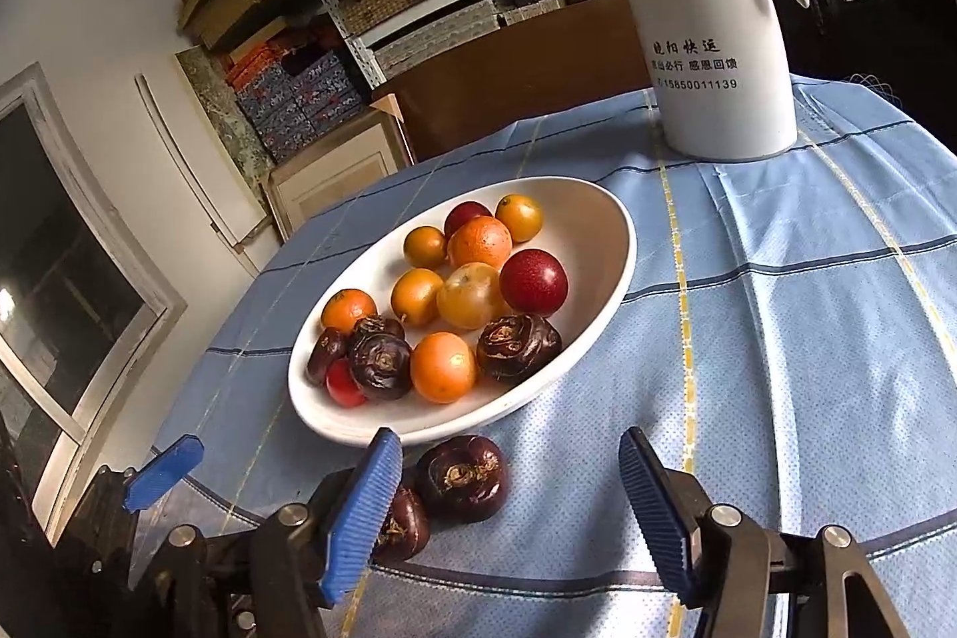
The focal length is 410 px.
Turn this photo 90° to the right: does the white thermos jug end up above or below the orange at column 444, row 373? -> below
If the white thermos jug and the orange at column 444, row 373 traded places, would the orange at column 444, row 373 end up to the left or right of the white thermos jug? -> right
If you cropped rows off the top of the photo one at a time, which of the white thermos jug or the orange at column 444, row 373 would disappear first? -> the white thermos jug
